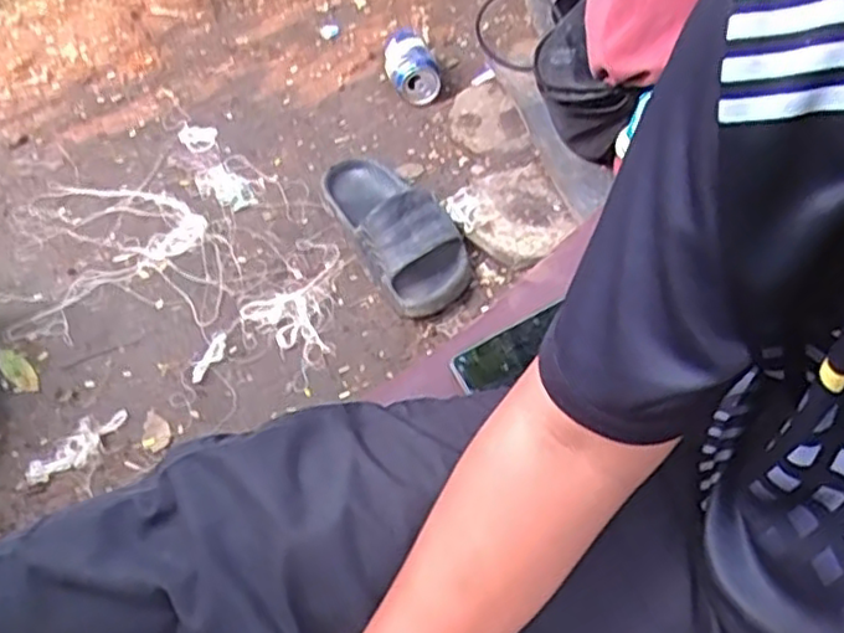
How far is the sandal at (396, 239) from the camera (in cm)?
91.6
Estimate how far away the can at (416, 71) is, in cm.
111.2
